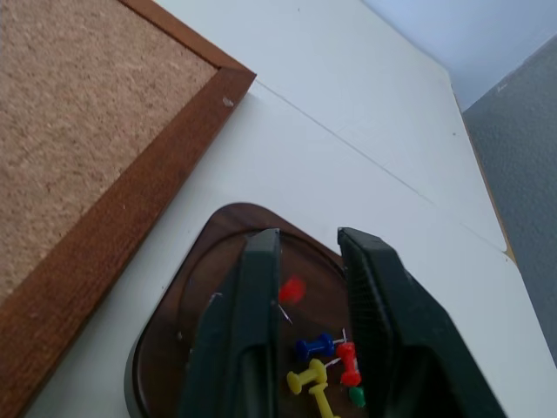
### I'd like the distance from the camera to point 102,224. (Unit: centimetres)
11 cm

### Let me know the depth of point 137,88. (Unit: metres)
0.16 m

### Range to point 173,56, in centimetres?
19 cm

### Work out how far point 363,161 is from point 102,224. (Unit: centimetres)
18 cm

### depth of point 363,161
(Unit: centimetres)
24 cm

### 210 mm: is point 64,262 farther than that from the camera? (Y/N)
N

